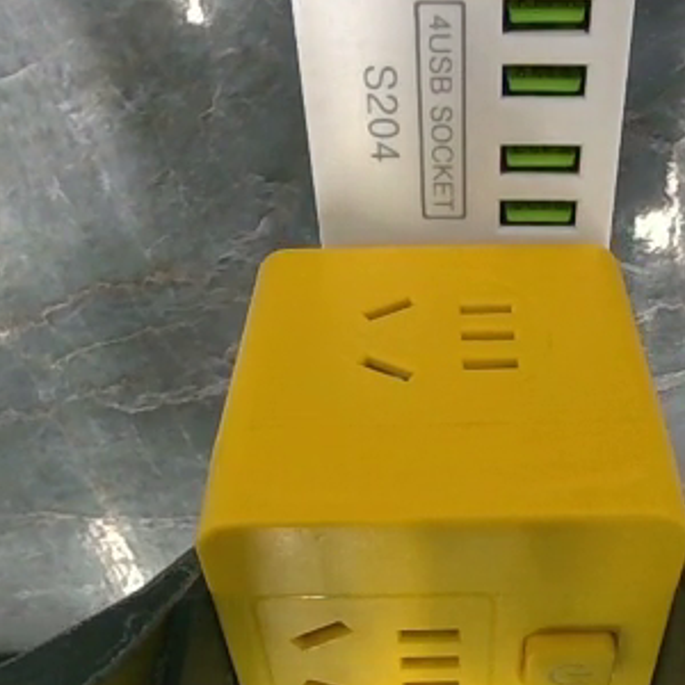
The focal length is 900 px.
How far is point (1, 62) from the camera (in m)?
0.179
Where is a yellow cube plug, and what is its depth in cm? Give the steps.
Pixel: (444, 478)
Edges: (203, 508), (682, 499)
Span in the image = √((682 - 203)² + (508 - 499)²) = 479 px
True span ≈ 5.8 cm
Depth = focal length × true span / span in the image = 900 × 5.8 / 479 = 10.9 cm
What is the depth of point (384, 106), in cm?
13.6
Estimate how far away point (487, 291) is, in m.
0.135
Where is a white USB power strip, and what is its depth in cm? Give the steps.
Pixel: (462, 90)
Edges: (300, 54), (627, 51)
Span in the image = √((627 - 300)² + (54 - 51)²) = 327 px
True span ≈ 4.8 cm
Depth = focal length × true span / span in the image = 900 × 4.8 / 327 = 13.2 cm
